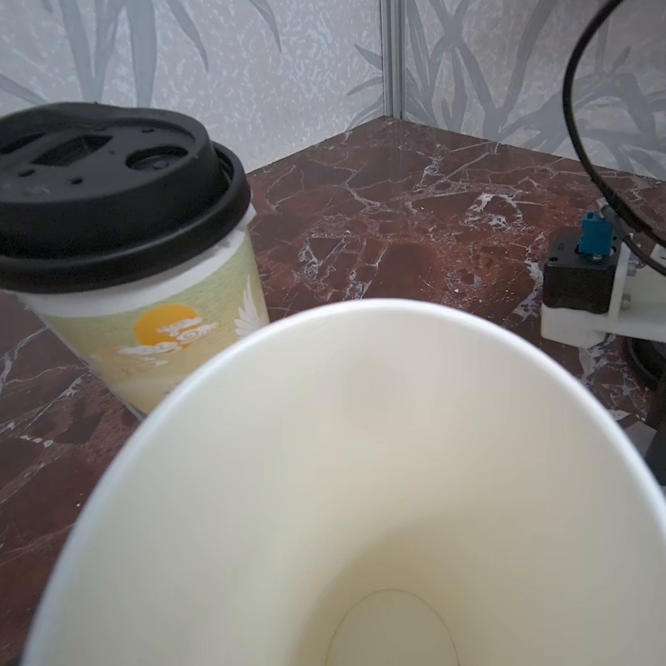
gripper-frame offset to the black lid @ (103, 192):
3.0 in to the left, then 2.9 in up, then 1.8 in forward
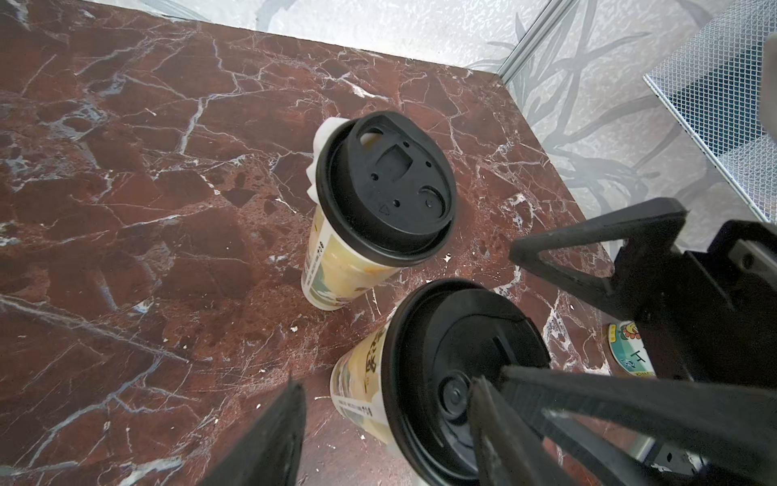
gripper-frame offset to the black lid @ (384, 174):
0.0 in to the left, then 2.0 in up, then 3.4 in forward
